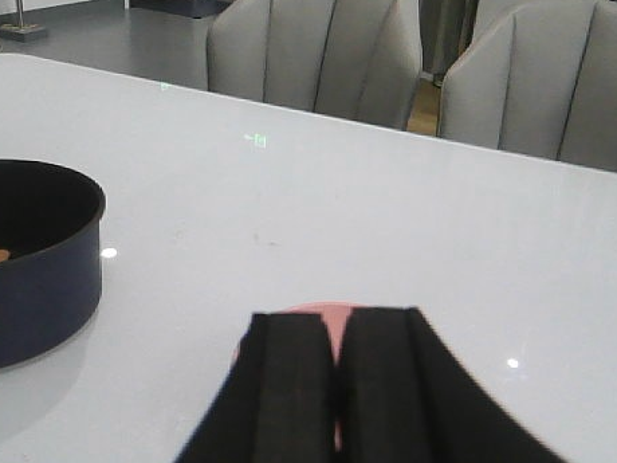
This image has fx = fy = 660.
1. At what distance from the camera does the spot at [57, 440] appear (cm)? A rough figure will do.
It's about 41 centimetres away.
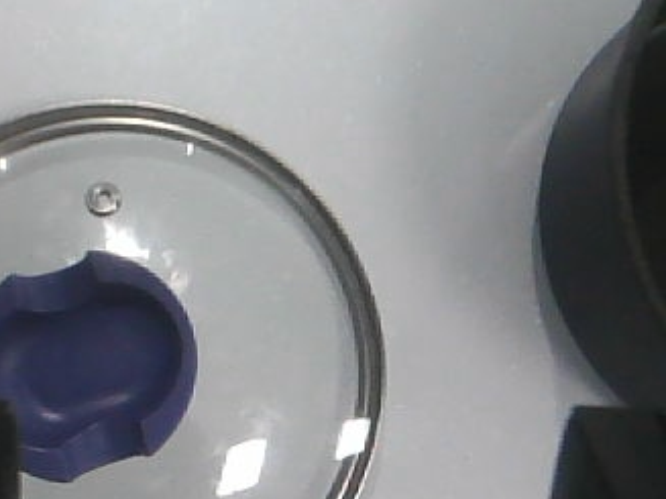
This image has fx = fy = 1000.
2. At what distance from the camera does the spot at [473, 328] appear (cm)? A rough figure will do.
It's about 33 centimetres away.
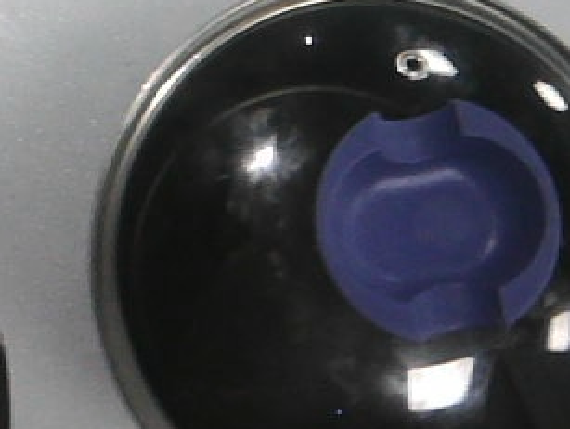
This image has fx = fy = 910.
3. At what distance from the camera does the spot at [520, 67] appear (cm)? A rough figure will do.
It's about 28 centimetres away.
